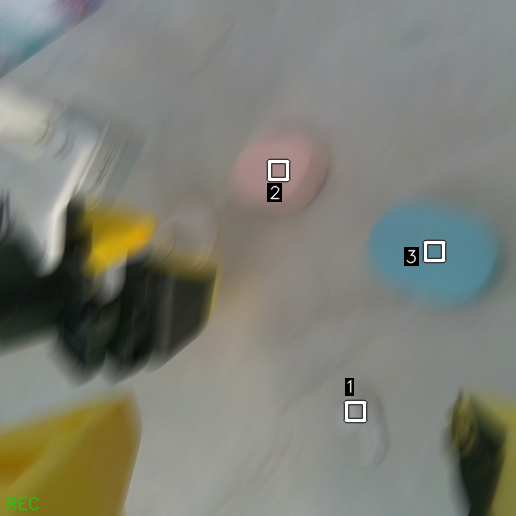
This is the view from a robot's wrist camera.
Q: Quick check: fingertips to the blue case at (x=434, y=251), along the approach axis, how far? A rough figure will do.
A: 104 mm more.
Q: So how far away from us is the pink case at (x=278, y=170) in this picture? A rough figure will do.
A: Somewhere near 252 mm.
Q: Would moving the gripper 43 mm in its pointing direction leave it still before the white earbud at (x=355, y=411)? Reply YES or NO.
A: YES.
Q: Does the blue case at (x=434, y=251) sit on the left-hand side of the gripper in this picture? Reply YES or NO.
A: NO.
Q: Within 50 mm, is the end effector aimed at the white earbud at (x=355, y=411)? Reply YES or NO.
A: NO.
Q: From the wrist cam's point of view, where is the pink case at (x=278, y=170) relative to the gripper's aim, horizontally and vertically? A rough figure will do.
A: I'd say 5 mm left and 9 mm up.
